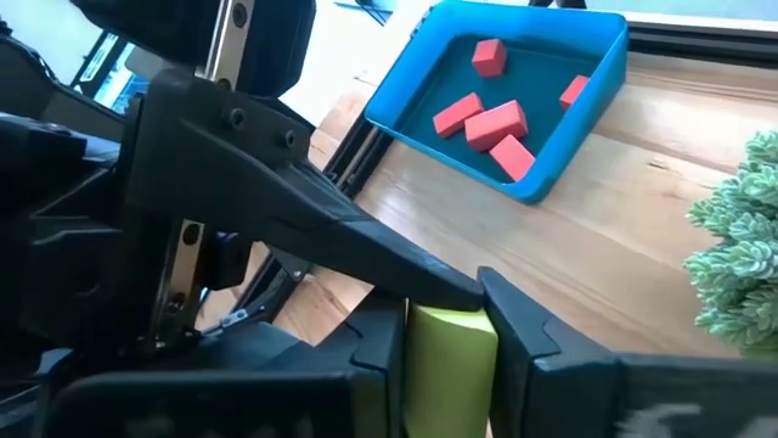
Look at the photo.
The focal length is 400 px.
[request] How wide is the blocks @ (486, 122) from the gripper's point of view?
[A] 0.037 metres
[B] 0.114 metres
[C] 0.065 metres
[reply] A
[request] How far does the camera sit from the blocks @ (486, 122)?
[A] 0.653 metres
[B] 1.476 metres
[C] 0.982 metres
[D] 0.434 metres
[reply] D
[request] What is the length of the blocks @ (486, 122) at its widest or tallest, whichever is longer?
[A] 0.065 metres
[B] 0.032 metres
[reply] A
